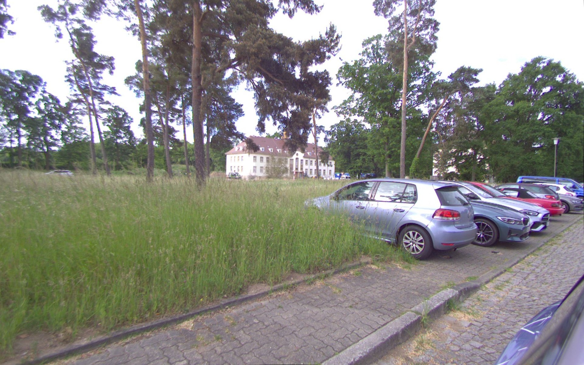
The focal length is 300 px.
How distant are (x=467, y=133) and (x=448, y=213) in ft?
206

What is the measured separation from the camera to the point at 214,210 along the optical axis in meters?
4.22

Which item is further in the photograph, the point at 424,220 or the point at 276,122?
the point at 276,122

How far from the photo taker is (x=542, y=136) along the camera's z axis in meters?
57.6

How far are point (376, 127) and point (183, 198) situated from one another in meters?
53.2

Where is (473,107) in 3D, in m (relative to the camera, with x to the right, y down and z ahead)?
(29.64, -10.98, 48.37)

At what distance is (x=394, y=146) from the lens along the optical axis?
53.0 metres

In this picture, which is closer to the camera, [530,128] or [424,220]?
[424,220]

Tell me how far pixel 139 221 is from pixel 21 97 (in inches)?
3867

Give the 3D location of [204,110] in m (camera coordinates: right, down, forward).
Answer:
(-2.40, -1.89, 8.65)

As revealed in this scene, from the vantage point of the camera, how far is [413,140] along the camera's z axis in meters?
52.3

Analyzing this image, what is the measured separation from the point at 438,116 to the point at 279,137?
48582mm

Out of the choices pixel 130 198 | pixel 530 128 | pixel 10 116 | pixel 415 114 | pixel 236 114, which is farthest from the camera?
pixel 10 116

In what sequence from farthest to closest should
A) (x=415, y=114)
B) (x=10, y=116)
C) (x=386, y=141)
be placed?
1. (x=10, y=116)
2. (x=386, y=141)
3. (x=415, y=114)

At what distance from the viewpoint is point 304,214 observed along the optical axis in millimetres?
5394

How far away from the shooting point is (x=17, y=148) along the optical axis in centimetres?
7650

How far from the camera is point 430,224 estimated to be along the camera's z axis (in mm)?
5477

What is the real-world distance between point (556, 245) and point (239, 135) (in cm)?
1042

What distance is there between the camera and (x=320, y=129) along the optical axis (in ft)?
216

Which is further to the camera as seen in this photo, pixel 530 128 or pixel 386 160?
pixel 530 128

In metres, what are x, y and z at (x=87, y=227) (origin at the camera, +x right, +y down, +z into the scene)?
(-2.14, 0.49, 3.21)

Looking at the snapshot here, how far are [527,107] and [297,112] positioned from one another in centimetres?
6972

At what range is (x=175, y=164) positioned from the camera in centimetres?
7968
